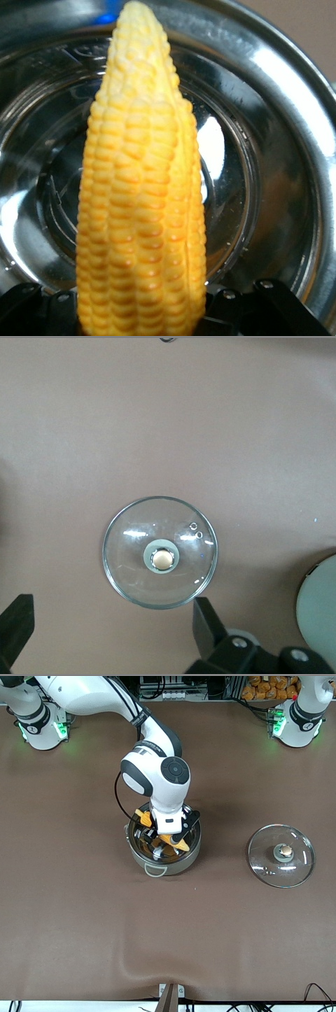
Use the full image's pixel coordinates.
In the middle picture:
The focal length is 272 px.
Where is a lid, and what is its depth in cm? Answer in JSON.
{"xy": [133, 562], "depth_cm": 57.4}
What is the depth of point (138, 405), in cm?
55.5
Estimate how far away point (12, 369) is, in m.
0.55
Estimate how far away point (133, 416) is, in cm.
55.7
